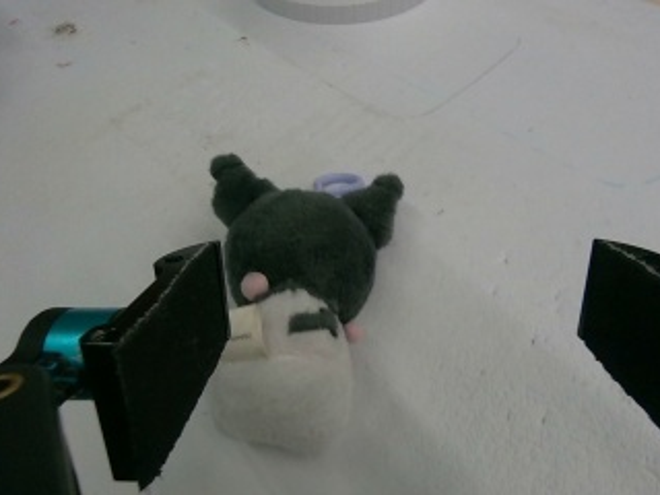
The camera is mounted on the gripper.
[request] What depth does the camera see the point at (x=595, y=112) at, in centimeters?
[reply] Approximately 27.3 centimeters
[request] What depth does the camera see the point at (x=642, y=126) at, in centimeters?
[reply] Approximately 26.2 centimeters
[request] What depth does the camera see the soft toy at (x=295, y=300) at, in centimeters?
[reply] Approximately 15.7 centimeters
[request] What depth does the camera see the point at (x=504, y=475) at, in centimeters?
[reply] Approximately 16.3 centimeters
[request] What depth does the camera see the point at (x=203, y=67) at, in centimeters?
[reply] Approximately 33.0 centimeters
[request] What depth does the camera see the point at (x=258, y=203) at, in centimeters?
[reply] Approximately 18.1 centimeters
